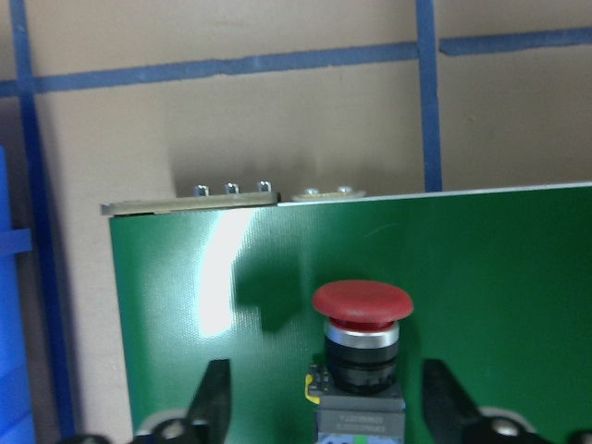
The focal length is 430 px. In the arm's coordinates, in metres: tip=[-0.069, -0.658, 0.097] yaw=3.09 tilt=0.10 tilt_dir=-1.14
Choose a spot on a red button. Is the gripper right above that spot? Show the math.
Red button: pixel (371, 302)
Spot straight below the gripper: (330, 361)
Offset right in the image: about 0.017 m
Offset up in the image: about 0.024 m
Image right, in the arm's axes = (cos(yaw), sin(yaw)) = (cos(3.09), sin(3.09)) = (-0.999, 0.052)
Image up, in the arm's axes = (-sin(yaw), cos(yaw)) = (-0.052, -0.999)
Move = offset right * image right + offset up * image up = 0.017 * (-0.999, 0.052) + 0.024 * (-0.052, -0.999) = (-0.018, -0.023) m
Goal = tip + move = (-0.069, -0.658) + (-0.018, -0.023) = (-0.087, -0.681) m
Distance to move = sqrt((-0.018)^2 + (-0.023)^2) = 0.029 m
Lined up (within 0.02 m)? 0.029 >= 0.02, so no
